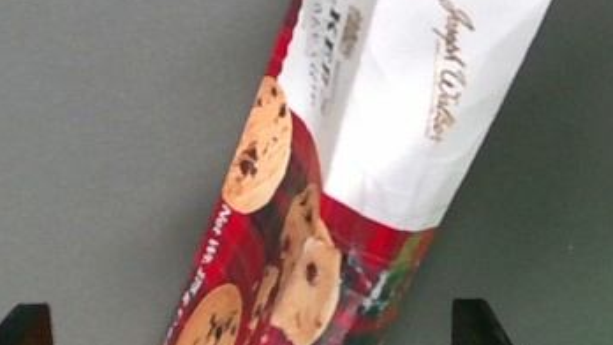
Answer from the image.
- Under 4 cm from my fingertips to the box at pixel [330, 233]? True or false?
- true
